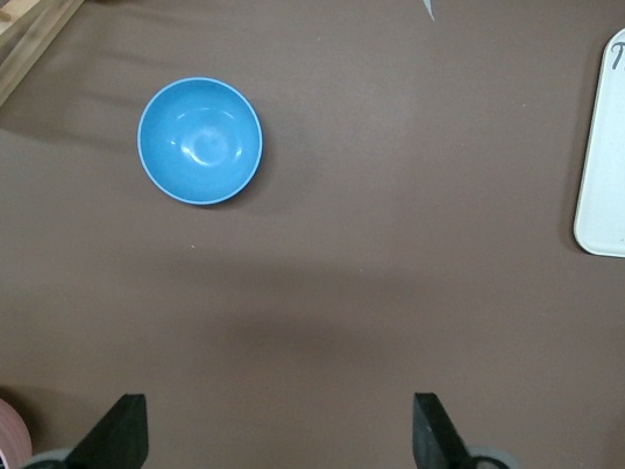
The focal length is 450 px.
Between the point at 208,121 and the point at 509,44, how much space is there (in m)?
0.358

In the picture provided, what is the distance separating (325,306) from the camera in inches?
21.98

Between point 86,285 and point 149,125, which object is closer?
point 149,125

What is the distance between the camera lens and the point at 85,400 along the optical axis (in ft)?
1.888

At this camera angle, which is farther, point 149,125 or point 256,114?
point 256,114

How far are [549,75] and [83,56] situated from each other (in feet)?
1.791

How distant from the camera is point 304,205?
21.36 inches

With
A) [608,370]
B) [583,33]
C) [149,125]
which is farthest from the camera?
[608,370]

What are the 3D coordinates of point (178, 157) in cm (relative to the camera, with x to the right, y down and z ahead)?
(-15.4, -8.8, 51.5)

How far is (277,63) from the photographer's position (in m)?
0.521

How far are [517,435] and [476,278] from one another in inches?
8.53

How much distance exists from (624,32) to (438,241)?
0.318 metres

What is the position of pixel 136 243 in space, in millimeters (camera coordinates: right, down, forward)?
(-215, 11, 549)

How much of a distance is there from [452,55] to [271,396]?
46.9 centimetres

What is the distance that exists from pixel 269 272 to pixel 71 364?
281 millimetres

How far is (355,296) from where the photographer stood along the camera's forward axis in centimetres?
55.7

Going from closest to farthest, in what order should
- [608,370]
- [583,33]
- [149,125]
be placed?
1. [149,125]
2. [583,33]
3. [608,370]

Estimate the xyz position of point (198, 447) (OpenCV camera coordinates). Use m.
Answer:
(-0.148, 0.277, 0.583)

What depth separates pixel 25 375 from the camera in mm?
571

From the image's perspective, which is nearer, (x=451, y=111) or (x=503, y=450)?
(x=451, y=111)

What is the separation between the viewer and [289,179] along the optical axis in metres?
0.538

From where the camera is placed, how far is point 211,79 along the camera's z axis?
47.6 centimetres

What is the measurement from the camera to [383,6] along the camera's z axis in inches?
20.21
